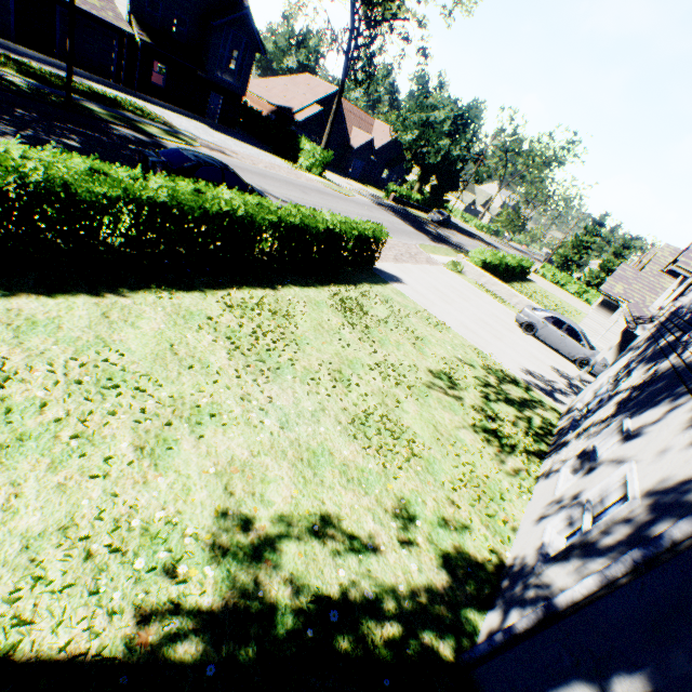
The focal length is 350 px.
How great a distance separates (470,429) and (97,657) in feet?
24.6

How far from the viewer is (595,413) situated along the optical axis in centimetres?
791

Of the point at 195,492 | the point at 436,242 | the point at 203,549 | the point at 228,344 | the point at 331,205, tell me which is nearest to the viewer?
the point at 203,549

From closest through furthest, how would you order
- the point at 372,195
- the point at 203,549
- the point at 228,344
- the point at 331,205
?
the point at 203,549, the point at 228,344, the point at 331,205, the point at 372,195

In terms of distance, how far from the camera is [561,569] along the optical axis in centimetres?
395

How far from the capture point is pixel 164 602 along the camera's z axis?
11.1 feet

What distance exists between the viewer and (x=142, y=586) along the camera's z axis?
3406mm

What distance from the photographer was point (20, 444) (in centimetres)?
394

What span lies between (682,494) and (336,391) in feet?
17.3

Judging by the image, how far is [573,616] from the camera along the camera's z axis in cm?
317

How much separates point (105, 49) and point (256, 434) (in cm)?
3321

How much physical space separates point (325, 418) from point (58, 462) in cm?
384

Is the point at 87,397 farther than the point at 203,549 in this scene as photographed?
Yes

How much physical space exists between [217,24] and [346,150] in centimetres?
2122

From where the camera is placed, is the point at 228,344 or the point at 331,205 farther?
the point at 331,205

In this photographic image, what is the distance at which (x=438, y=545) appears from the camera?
5.29 m

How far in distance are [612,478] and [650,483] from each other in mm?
842

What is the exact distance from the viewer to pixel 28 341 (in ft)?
16.6

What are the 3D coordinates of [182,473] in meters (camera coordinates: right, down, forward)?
(-2.12, 1.65, 4.48)

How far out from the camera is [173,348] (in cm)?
622

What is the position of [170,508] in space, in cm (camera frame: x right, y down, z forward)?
(-207, 192, 408)

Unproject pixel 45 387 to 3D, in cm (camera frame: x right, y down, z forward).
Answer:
(-394, 55, 454)
